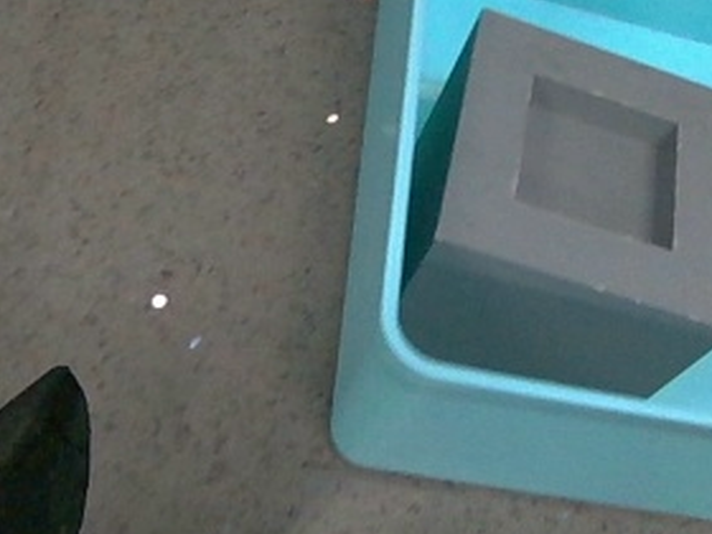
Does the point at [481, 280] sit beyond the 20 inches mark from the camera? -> Nope.
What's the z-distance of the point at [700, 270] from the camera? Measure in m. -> Approximately 0.284 meters.
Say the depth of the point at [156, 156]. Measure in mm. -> Approximately 361 millimeters.
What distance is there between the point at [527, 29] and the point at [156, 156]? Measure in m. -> Approximately 0.137 meters.
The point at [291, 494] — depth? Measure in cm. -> Approximately 31.4 centimeters.
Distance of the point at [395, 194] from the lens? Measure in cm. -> Approximately 25.3 centimeters.
